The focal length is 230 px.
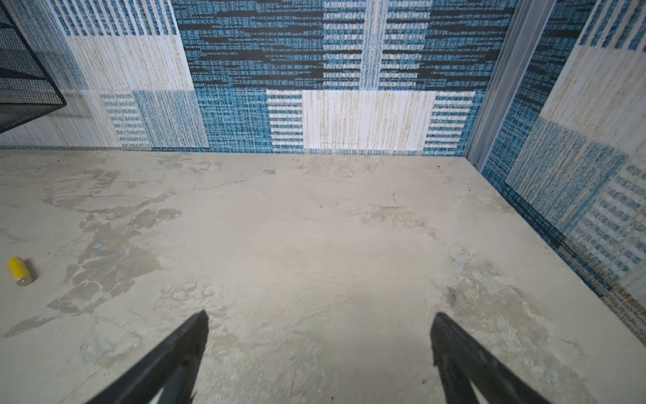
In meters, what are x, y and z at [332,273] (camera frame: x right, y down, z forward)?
(0.013, 0.073, 0.242)

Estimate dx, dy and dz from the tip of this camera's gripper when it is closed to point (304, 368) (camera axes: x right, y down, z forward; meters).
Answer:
(-0.011, 0.072, 0.081)

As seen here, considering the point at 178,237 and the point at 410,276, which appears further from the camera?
the point at 178,237

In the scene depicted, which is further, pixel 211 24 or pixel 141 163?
pixel 141 163

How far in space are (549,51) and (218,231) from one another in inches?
20.45

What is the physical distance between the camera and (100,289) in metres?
0.227

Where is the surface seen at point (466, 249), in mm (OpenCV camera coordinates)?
(171, 55, 265)

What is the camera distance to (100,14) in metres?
0.388

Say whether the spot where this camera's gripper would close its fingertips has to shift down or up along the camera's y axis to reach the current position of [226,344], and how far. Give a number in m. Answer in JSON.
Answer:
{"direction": "down", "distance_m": 0.062}

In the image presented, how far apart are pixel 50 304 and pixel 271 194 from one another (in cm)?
24.7

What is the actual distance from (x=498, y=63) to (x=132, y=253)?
607 mm

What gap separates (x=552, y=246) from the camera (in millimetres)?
314

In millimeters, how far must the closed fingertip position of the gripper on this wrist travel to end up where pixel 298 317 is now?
123

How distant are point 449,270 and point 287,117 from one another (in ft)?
1.247

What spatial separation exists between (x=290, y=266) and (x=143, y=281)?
0.493 ft

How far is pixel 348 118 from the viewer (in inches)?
18.17

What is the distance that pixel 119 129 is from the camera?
49.1 centimetres

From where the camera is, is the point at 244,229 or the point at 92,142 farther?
the point at 92,142

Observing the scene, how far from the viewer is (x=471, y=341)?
0.076m

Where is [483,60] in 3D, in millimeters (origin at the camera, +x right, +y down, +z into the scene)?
(285, -225, 394)

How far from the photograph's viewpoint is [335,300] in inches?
8.60

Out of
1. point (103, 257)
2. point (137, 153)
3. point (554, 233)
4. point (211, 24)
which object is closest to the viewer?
point (103, 257)

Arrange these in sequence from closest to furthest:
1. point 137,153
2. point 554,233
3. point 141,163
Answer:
point 554,233 < point 141,163 < point 137,153

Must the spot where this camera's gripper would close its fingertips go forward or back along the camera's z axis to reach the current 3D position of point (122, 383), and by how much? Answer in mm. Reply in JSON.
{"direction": "back", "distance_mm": 33}

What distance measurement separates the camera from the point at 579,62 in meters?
0.288

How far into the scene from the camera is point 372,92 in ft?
1.423

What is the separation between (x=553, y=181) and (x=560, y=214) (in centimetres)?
4.5
